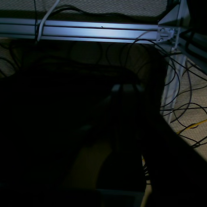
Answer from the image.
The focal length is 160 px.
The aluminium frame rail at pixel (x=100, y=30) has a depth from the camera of 528 mm.
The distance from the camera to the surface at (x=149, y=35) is 506 mm.
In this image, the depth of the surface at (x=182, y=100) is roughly 652 mm.
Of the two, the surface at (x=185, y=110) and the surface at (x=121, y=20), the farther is the surface at (x=185, y=110).
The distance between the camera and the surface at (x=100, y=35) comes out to 535 mm.
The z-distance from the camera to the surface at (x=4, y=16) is 584 mm.
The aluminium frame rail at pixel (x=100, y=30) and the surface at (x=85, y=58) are 126 mm apart.
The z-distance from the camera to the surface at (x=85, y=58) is 617 mm.
